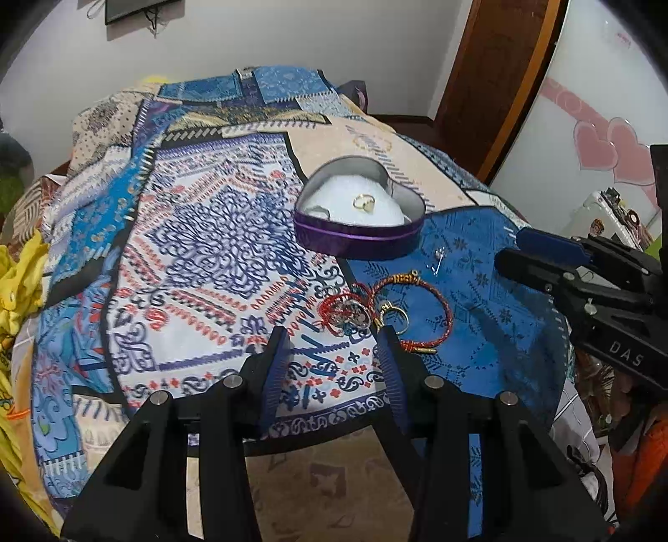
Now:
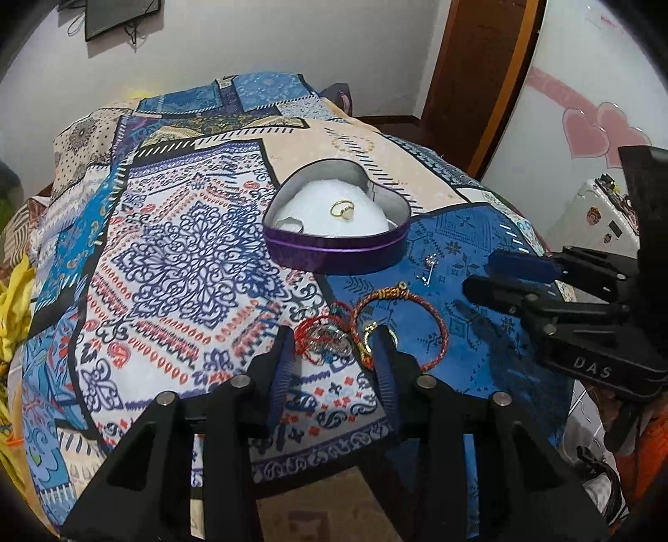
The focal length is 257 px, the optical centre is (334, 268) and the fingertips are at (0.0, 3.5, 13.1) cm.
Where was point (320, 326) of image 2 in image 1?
[342, 302]
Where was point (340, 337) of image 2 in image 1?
[359, 312]
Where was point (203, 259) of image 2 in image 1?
[234, 239]
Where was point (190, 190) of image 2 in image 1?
[219, 175]
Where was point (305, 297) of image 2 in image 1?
[328, 278]
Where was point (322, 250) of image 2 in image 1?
[346, 236]
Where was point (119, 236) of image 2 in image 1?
[151, 212]
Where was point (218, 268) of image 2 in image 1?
[249, 247]
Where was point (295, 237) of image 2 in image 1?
[322, 223]
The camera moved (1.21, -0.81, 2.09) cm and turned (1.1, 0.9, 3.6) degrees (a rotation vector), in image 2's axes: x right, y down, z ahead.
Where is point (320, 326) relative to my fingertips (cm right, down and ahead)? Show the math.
Match in image 1: (342, 302)
Lens distortion: small
Corrected for the turn = (342, 302) rotated by (-1.1, -0.9, -3.6) degrees = (340, 307)
Shift in x = 340 - 320 = 20 px
Pixels from centre = 340 - 334 = 6 px
Depth = (focal length * move right - pixels from centre * move ahead) / shift = (257 * 1.21 - 6 * 2.09) / 20 = (310.97 - 12.54) / 20 = 298.43 / 20 = 14.9 cm
Right of the camera = (x - centre x) * depth / focal length = (320 - 334) * 14.9 / 257 = -0.8 cm
Down from the camera = (y - centre y) * depth / focal length = (326 - 268) * 14.9 / 257 = 3.4 cm
From the fingertips = (right, down, depth) - fingertips = (-0.8, 3.4, 14.9) - (0.0, 3.5, 13.1) = (-0.8, -0.1, 1.8) cm
If I closed now, would that point be between the fingertips? no
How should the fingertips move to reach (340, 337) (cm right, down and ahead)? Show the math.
Match in image 1: (359, 312)
Lens distortion: too large to triangulate
Estimated depth ≈ 14.4 cm
Right of the camera = (x - centre x) * depth / focal length = (340 - 334) * 14.4 / 257 = 0.3 cm
Down from the camera = (y - centre y) * depth / focal length = (337 - 268) * 14.4 / 257 = 3.9 cm
From the fingertips = (right, down, depth) - fingertips = (0.3, 3.9, 14.4) - (0.0, 3.5, 13.1) = (0.3, 0.4, 1.3) cm
If I closed now, would that point be between the fingertips? maybe
